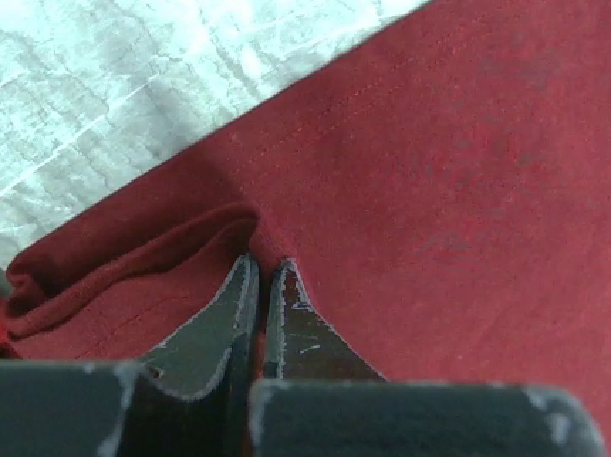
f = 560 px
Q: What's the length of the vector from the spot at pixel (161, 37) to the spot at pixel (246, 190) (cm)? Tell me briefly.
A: roughly 5.5 centimeters
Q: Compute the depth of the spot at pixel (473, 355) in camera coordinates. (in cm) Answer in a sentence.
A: I'd estimate 26.8 centimeters.
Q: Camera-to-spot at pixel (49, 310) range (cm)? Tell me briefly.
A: Roughly 16.3 centimeters from the viewpoint.
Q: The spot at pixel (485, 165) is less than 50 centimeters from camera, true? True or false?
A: True
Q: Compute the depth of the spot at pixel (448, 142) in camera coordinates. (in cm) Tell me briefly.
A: Around 20.9 centimeters.
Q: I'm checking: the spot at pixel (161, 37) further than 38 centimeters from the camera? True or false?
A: False
